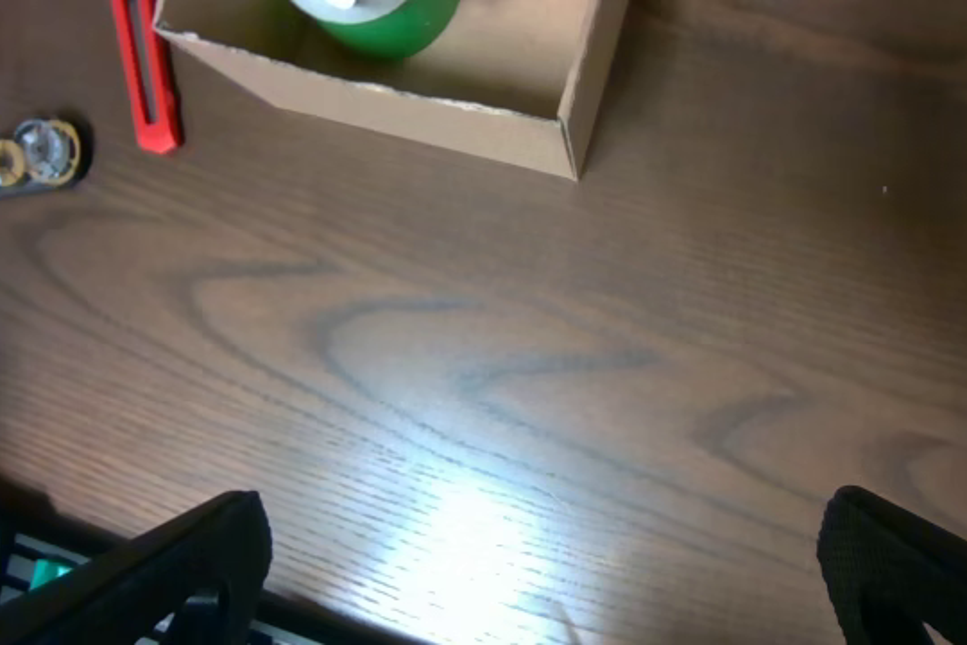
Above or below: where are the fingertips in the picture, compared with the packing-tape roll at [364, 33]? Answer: below
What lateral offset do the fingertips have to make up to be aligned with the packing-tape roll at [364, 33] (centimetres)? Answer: left 9.4 centimetres
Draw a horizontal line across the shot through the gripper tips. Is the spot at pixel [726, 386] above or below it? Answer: above
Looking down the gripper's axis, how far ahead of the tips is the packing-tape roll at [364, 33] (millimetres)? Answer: 264 millimetres
